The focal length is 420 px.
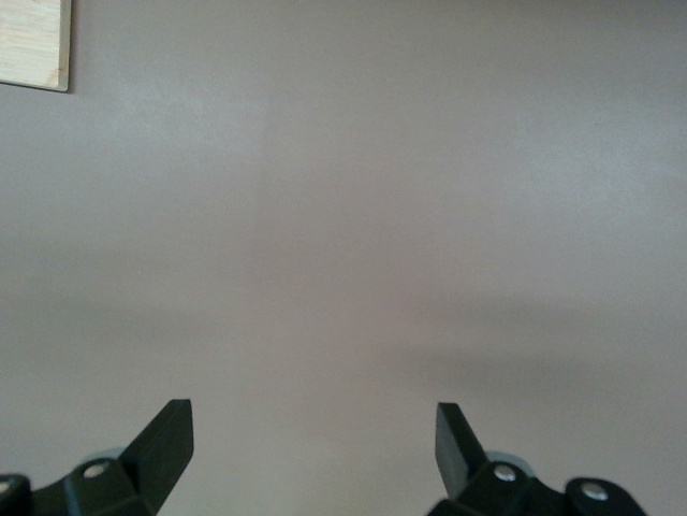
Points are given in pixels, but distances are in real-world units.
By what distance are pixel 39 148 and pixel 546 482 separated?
772mm

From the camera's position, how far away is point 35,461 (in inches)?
22.12

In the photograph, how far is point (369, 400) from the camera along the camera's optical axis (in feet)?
1.764

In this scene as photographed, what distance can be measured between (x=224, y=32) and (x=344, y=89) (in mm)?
150

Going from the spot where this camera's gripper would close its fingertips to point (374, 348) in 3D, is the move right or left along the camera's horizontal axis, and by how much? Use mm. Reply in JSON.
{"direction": "right", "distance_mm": 46}

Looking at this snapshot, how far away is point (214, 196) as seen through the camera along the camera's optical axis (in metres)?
0.501

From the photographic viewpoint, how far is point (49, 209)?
507 mm

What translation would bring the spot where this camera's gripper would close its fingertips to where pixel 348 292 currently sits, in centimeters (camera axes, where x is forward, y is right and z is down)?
(35.2, 1.3, -1.9)

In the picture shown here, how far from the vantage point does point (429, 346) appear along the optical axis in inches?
20.65

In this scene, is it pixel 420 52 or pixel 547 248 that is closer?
pixel 420 52

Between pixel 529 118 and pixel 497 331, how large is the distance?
0.258 m

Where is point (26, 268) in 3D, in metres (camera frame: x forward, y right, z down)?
(0.519, -0.404, 0.011)

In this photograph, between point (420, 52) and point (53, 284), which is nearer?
point (420, 52)

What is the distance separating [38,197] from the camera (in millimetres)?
505

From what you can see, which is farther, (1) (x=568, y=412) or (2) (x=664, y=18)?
(1) (x=568, y=412)

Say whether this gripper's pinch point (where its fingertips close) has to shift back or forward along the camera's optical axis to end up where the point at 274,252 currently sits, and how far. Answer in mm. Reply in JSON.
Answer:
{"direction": "forward", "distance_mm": 346}

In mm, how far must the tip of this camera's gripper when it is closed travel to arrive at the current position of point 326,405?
399

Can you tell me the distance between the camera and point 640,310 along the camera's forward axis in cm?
51.1

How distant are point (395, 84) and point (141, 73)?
0.971 ft

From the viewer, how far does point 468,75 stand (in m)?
0.473

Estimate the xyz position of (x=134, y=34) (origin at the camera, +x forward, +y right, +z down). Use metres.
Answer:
(0.473, -0.243, -0.258)

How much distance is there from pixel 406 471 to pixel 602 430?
0.262m

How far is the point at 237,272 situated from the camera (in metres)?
0.515

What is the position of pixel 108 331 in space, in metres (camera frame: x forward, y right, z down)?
(0.531, -0.305, 0.093)

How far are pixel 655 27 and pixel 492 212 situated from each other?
0.266m
